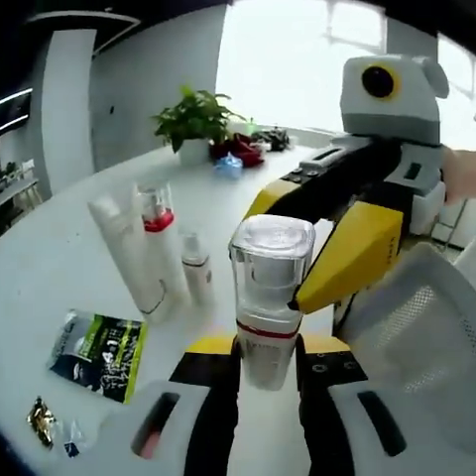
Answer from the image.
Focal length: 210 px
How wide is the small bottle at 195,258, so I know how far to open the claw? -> roughly 0.033 m
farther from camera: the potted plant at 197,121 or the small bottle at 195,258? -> Probably the potted plant.
